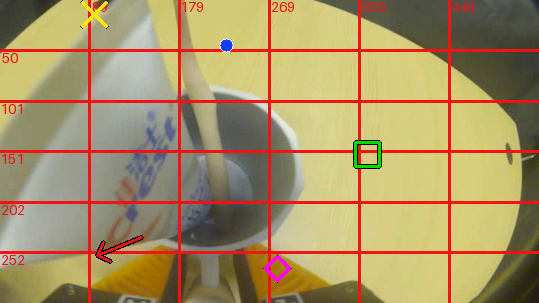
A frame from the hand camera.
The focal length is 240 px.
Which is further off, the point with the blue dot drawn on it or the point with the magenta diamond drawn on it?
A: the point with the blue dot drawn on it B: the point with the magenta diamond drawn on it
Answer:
A
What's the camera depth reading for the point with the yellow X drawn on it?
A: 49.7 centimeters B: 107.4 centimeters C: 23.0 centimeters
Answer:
C
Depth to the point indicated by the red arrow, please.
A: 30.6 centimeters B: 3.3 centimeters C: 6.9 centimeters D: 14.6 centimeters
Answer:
D
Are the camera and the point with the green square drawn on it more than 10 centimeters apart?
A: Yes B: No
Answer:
A
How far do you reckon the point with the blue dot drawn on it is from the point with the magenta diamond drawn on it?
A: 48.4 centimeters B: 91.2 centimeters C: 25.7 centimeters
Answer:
C
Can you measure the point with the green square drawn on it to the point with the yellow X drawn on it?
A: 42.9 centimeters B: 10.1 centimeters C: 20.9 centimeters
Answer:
A
